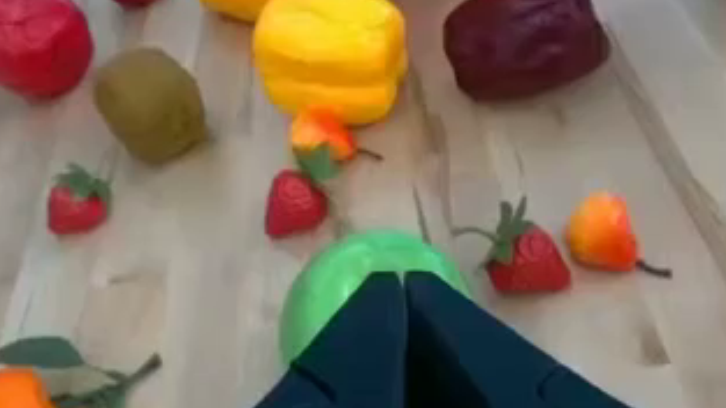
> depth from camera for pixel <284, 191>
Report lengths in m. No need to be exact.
0.37 meters
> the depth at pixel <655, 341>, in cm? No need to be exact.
31 centimeters
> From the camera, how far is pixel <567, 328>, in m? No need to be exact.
0.32 meters
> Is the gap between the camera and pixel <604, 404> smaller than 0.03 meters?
no
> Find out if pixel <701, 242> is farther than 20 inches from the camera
no
